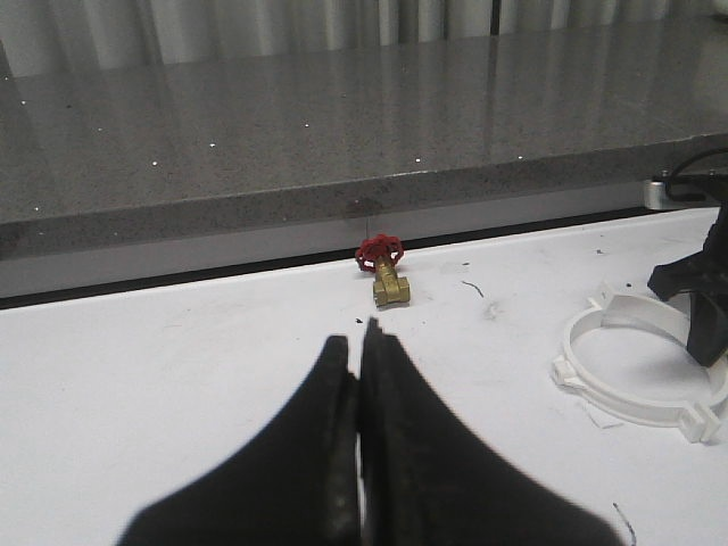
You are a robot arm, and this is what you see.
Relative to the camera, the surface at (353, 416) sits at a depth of 9.9 cm.
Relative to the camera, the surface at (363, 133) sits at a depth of 70.0 cm.
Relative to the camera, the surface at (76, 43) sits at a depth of 104.3 cm.
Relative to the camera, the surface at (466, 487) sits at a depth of 6.8 cm.
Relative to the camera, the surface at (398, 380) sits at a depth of 10.1 cm.
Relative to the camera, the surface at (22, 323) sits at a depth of 55.3 cm.
